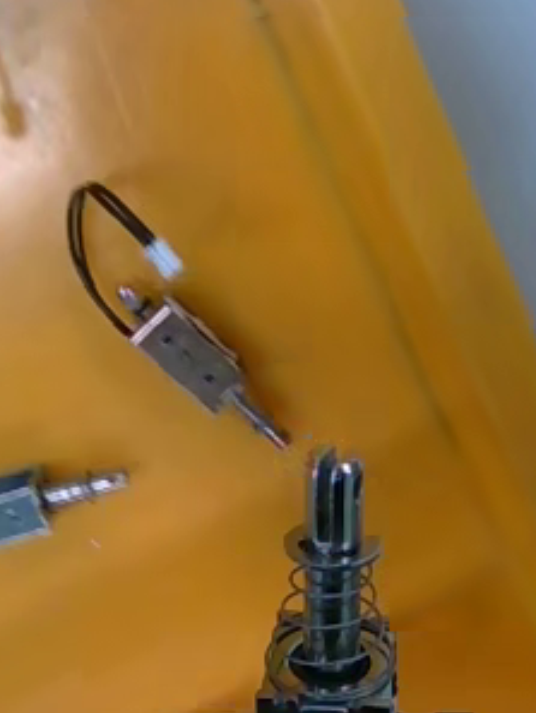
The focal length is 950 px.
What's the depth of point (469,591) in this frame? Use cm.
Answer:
28.5 centimetres
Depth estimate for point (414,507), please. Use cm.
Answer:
27.7 centimetres
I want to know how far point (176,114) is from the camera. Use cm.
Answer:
24.0 centimetres
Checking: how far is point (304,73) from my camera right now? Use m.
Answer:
0.238 metres
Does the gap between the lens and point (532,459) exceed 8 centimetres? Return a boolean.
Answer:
true
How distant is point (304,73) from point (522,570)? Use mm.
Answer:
151 millimetres
